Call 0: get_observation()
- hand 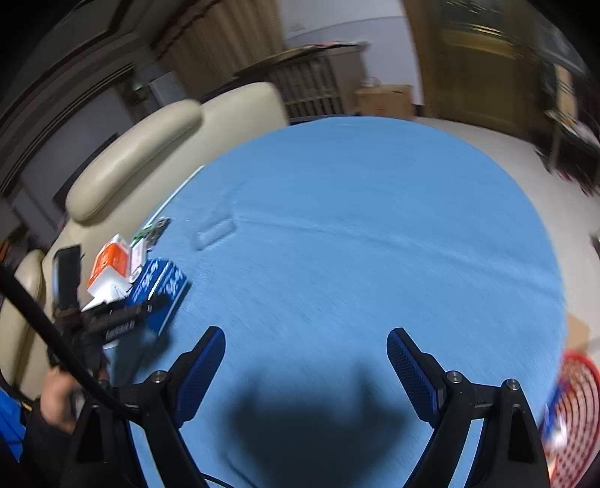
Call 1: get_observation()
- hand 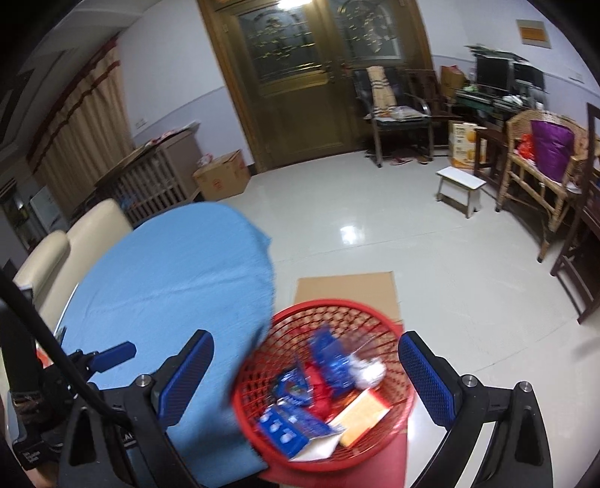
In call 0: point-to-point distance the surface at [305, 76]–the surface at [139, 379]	220.1 cm.
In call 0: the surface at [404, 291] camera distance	20.0 cm.
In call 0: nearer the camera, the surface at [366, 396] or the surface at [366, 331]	The surface at [366, 396].
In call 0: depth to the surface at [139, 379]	22.1 cm.
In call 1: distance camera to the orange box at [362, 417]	24.8 cm.
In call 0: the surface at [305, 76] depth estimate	150.6 cm.
